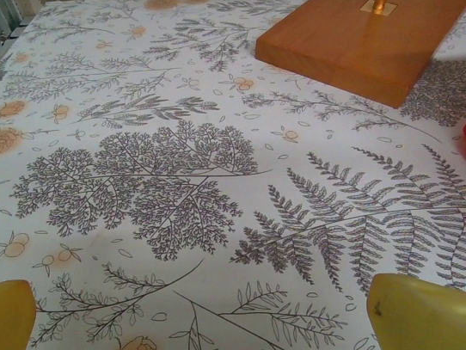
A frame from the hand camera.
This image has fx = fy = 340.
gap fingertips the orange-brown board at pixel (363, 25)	283 mm.
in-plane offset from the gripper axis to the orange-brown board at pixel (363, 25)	Right 141 mm, up 61 mm.
